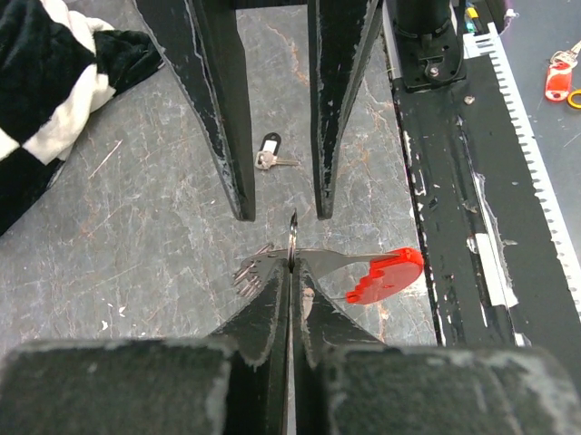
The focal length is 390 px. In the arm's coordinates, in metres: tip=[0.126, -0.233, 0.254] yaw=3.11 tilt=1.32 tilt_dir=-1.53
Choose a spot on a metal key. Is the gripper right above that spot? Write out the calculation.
Metal key: at (564, 56)
Spot straight below the gripper: (367, 344)
Gap right in the picture ≈ 0.240 m
Gap up in the picture ≈ 0.291 m
Picture right, in the arm's axes = (cos(yaw), sin(yaw)) = (cos(3.11), sin(3.11)) = (-1.000, 0.032)
Picture up, in the arm's axes = (-sin(yaw), cos(yaw)) = (-0.032, -1.000)
Move = gap right · picture right + gap up · picture up = 0.240 · (-1.000, 0.032) + 0.291 · (-0.032, -1.000) = (-0.249, -0.283) m
Target = tip + move = (0.126, -0.233) + (-0.249, -0.283) = (-0.123, -0.516) m
Length of the move = √((-0.249)² + (-0.283)²) = 0.377 m
Lined up (within 0.02 m)? 0.377 ≥ 0.02, so no
